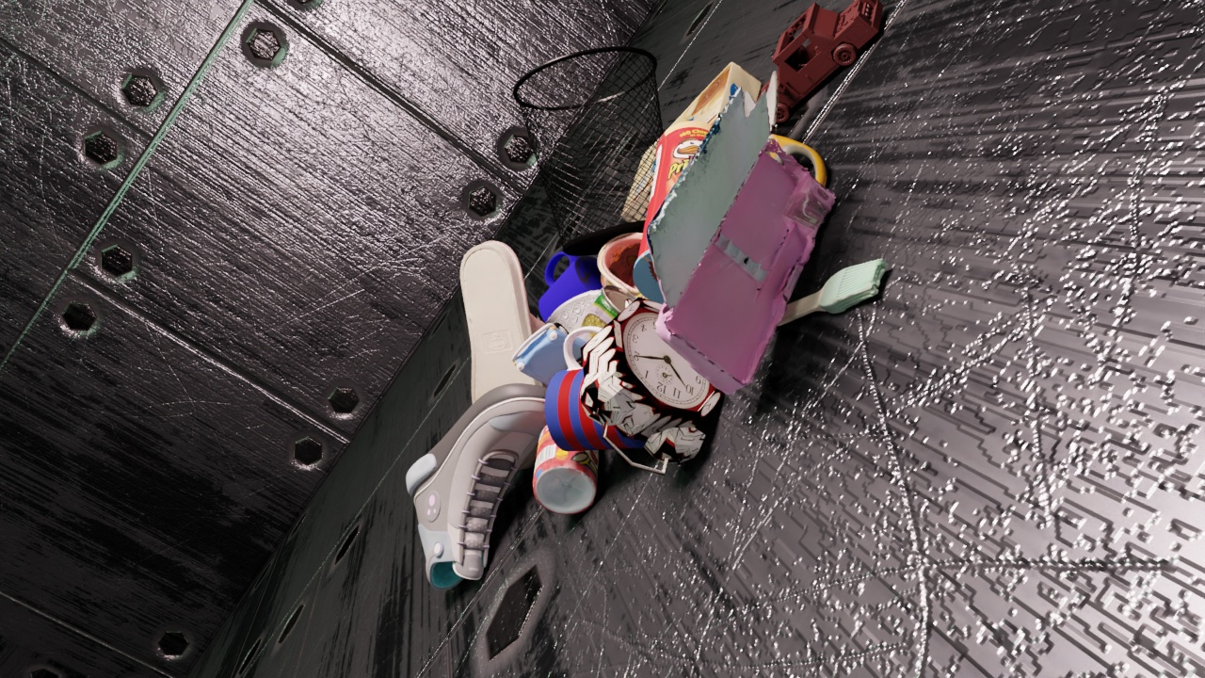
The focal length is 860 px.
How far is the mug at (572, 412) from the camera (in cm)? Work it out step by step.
Edges: (561, 370), (628, 449)
Real size across the view ≈ 9.3 cm
Size in the image = sqrt((628 - 561)^2 + (449 - 370)^2) = 104 px
Depth = focal length * real size / size in the image = 860 * 9.3 / 104 = 76.9 cm
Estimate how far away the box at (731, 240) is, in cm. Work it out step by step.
Edges: (772, 98), (657, 330)
Real size across the view ≈ 20.0 cm
Size in the image = sqrt((772 - 657)^2 + (330 - 98)^2) = 259 px
Depth = focal length * real size / size in the image = 860 * 20.0 / 259 = 66.4 cm
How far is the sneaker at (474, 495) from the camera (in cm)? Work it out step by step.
Edges: (520, 383), (435, 587)
Real size across the view ≈ 24.3 cm
Size in the image = sqrt((520 - 435)^2 + (587 - 383)^2) = 221 px
Depth = focal length * real size / size in the image = 860 * 24.3 / 221 = 94.6 cm
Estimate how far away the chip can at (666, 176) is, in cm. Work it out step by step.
Edges: (690, 120), (641, 294)
Real size across the view ≈ 19.5 cm
Size in the image = sqrt((690 - 641)^2 + (294 - 120)^2) = 181 px
Depth = focal length * real size / size in the image = 860 * 19.5 / 181 = 92.7 cm
